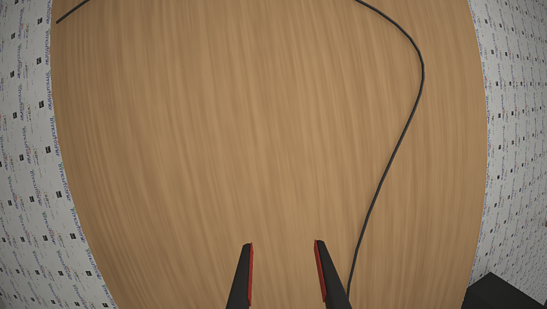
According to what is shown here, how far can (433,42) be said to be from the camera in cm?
24.3

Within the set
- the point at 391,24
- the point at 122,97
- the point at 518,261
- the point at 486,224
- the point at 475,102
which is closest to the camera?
the point at 122,97

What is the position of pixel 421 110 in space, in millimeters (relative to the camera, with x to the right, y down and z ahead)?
(166, -50, 252)

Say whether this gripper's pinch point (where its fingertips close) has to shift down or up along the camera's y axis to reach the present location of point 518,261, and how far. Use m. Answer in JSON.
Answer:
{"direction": "down", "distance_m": 0.944}

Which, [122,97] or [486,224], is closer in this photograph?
[122,97]

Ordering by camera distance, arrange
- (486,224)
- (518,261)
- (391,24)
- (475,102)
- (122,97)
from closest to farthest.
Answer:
(122,97) < (391,24) < (475,102) < (486,224) < (518,261)

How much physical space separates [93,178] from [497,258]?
235.3 centimetres

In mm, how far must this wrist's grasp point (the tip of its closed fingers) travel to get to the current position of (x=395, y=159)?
178

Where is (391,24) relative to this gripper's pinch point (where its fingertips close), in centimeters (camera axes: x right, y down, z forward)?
(12.2, -19.3, 9.5)

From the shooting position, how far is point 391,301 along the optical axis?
290 mm

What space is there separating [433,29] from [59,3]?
0.43m

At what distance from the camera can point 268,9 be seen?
0.21 m

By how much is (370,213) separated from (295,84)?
0.16 m

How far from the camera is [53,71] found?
0.18m

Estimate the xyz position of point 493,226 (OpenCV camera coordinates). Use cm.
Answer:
(151.4, 49.9, 125.2)

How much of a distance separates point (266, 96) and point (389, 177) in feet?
0.51

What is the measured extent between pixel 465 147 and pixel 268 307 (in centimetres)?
31.9

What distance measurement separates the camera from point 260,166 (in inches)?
9.16

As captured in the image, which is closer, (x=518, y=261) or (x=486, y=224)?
(x=486, y=224)

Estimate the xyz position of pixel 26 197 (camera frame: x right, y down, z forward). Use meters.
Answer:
(-1.142, 0.202, 0.781)

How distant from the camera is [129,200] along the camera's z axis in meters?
0.22

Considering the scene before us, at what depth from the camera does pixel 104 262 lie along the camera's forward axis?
221 mm

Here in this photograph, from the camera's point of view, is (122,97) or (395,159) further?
(395,159)

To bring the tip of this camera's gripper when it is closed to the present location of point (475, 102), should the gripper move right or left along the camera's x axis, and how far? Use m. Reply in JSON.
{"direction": "right", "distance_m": 0.268}

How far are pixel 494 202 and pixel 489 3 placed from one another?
129.3 centimetres

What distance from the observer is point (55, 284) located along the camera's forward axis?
854 mm

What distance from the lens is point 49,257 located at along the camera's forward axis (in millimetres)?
836
